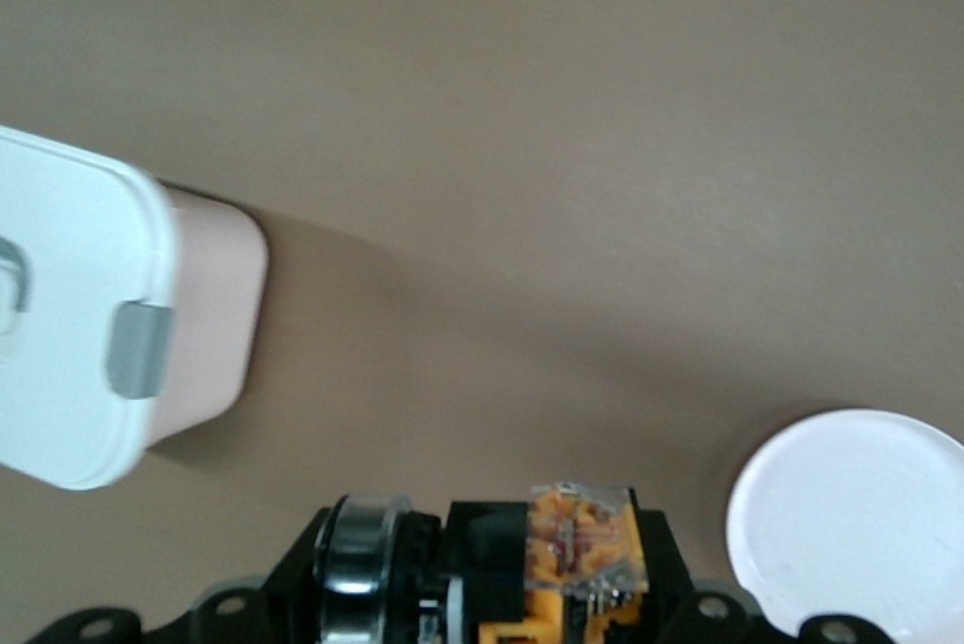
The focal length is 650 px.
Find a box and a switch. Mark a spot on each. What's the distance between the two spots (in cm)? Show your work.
Box: at (76, 342), depth ≈ 44.5 cm
Switch: at (577, 571), depth ≈ 12.2 cm
Gap in the image plane ≈ 33.0 cm
Depth gap = 44.5 − 12.2 = 32.3 cm
Total distance = √(gap in the image plane² + depth gap²) = √(33.0² + 32.3²) = 46.2 cm
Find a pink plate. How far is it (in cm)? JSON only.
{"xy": [872, 532], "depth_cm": 46.2}
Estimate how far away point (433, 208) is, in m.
0.54
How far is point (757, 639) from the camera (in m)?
0.11
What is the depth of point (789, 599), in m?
0.48
